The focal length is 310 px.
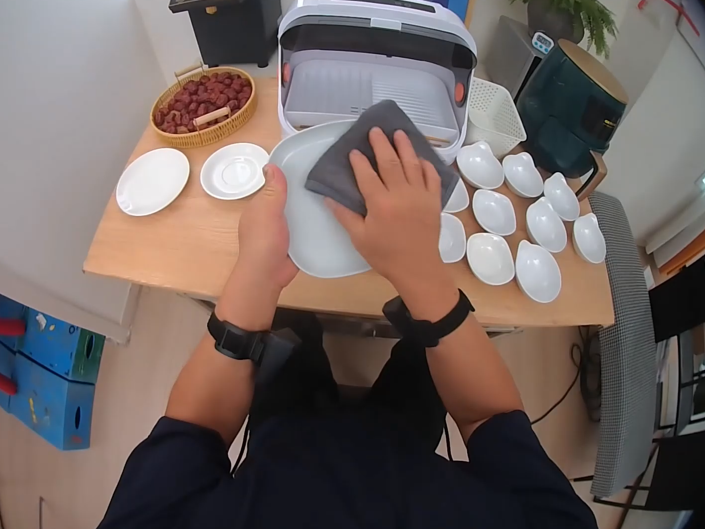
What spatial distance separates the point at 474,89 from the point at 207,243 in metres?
0.713

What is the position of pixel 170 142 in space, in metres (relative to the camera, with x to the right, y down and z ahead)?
(-0.393, -0.272, 0.547)

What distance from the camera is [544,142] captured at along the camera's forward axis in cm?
58.8

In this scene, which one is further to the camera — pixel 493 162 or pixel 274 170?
pixel 493 162

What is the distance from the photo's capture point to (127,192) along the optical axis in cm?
48.6

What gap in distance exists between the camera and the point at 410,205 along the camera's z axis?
298 mm

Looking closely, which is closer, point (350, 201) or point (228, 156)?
point (350, 201)

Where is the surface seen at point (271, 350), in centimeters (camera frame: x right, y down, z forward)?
(-8.5, 9.3, 30.9)

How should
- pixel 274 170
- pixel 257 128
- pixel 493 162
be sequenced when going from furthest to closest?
pixel 257 128 → pixel 493 162 → pixel 274 170

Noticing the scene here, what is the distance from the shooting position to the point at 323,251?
1.132 ft

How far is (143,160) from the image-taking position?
0.514 metres

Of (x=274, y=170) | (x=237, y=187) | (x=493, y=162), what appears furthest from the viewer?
(x=493, y=162)

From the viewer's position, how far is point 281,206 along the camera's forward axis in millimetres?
296

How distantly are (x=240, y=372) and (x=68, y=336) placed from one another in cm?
117.7

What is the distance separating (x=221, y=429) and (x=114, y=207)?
0.504m

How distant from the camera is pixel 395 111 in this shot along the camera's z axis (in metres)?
0.324

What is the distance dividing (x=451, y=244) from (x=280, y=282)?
0.329m

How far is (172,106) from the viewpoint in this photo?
0.586m

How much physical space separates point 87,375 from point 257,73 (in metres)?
1.418

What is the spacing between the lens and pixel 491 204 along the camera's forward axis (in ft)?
1.802

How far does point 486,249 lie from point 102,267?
726 millimetres

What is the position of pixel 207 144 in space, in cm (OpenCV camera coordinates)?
(-31.2, -26.5, 57.7)
